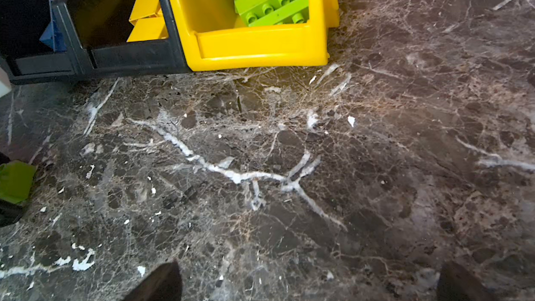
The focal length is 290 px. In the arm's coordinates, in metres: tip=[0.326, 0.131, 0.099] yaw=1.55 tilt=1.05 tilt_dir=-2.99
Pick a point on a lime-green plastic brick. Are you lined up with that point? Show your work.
Lime-green plastic brick: at (6, 182)
Going straight down, the gripper lands at: (347, 289)
Gap right in the image ≈ -0.304 m
Gap up in the image ≈ 0.085 m
Image right, in the arm's axes = (cos(yaw), sin(yaw)) = (cos(1.55), sin(1.55)) = (0.021, 1.000)
Image up, in the arm's axes = (-sin(yaw), cos(yaw)) = (-1.000, 0.021)
Move = gap right * image right + gap up * image up = -0.304 * (0.021, 1.000) + 0.085 * (-1.000, 0.021) = (-0.091, -0.302) m
Goal = tip + move = (0.326, 0.131) + (-0.091, -0.302) = (0.235, -0.171) m
Length of the move = sqrt((-0.091)^2 + (-0.302)^2) = 0.315 m
Lined up (within 0.02 m)? 0.315 >= 0.02, so no
